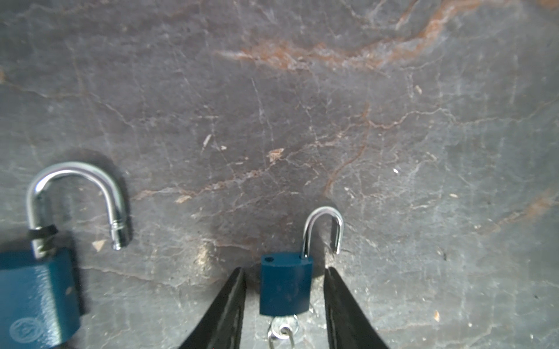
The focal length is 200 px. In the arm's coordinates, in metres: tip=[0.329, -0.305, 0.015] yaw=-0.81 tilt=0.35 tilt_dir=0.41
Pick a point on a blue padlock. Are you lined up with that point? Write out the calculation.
Blue padlock: at (286, 270)
Going straight down, the gripper lands at: (281, 281)
Error right in the picture ≈ 0.002 m
Error up in the picture ≈ 0.008 m
Picture right, in the arm's axes = (cos(yaw), sin(yaw)) = (cos(-0.81), sin(-0.81)) = (0.689, -0.724)
Picture up, in the arm's axes = (-sin(yaw), cos(yaw)) = (0.724, 0.689)
Move = error right × picture right + error up × picture up = 0.002 × (0.689, -0.724) + 0.008 × (0.724, 0.689) = (0.007, 0.004) m
Goal = tip + move = (0.329, -0.305) + (0.007, 0.004) = (0.336, -0.301) m
Distance to move = √(0.007² + 0.004²) = 0.008 m
Lined up (within 0.02 m)? 0.008 < 0.02, so yes
